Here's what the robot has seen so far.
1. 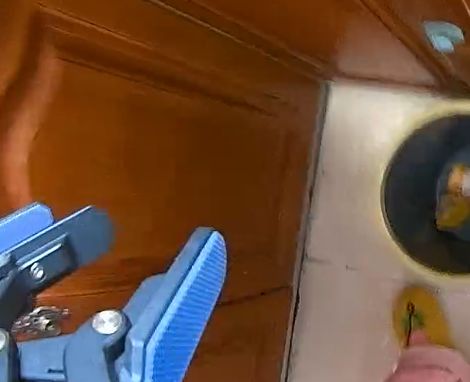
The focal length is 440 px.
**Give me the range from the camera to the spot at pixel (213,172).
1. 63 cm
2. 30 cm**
1. 63 cm

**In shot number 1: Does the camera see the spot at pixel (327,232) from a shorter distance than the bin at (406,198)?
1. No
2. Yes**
1. No

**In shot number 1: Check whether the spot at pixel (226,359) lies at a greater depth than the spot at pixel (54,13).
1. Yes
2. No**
1. Yes

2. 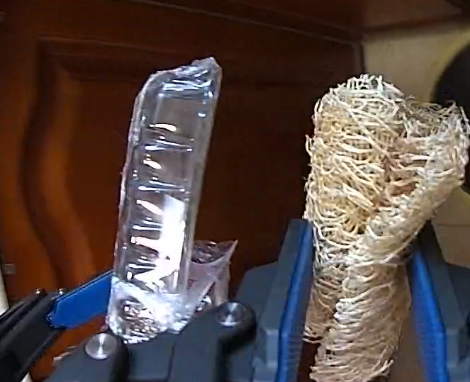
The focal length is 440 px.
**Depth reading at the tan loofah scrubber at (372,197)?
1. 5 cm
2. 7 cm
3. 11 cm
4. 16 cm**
3. 11 cm

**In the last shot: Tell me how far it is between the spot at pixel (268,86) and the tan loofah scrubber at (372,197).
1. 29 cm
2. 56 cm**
2. 56 cm

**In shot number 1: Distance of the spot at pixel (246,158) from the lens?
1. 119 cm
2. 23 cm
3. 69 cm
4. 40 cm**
3. 69 cm

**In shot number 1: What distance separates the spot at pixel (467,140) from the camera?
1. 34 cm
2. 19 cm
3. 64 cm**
3. 64 cm

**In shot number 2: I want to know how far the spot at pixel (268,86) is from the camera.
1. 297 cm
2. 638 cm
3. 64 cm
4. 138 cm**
3. 64 cm

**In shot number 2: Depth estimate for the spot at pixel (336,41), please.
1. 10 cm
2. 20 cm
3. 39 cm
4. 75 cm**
4. 75 cm

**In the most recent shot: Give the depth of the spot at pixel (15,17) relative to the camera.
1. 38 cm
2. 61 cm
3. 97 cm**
1. 38 cm

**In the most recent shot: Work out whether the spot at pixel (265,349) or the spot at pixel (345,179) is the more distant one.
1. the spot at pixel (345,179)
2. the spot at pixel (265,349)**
1. the spot at pixel (345,179)

